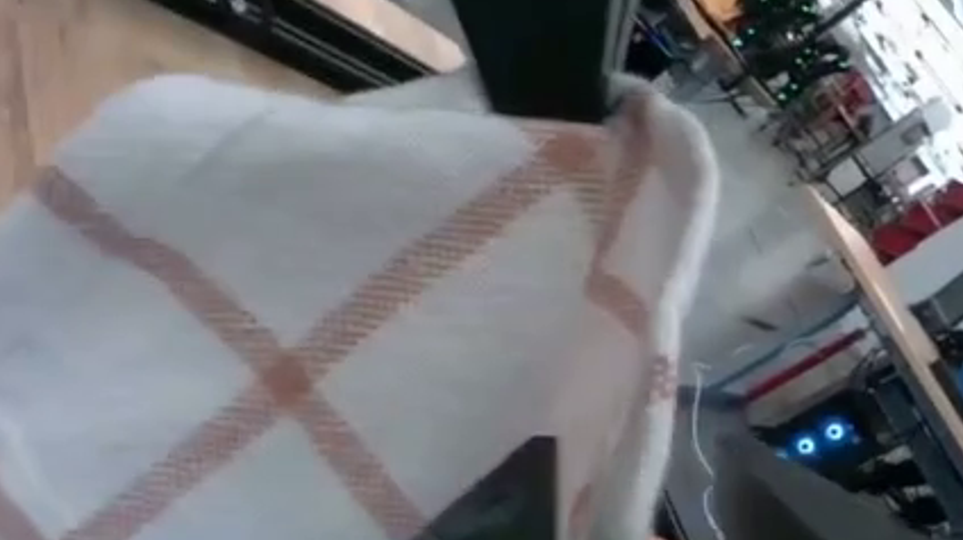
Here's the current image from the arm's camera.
To line up with the cloth at (303, 296), the gripper must shift left.
Along the tool axis, the cloth at (303, 296) sits beyond the tool tip by 32mm.
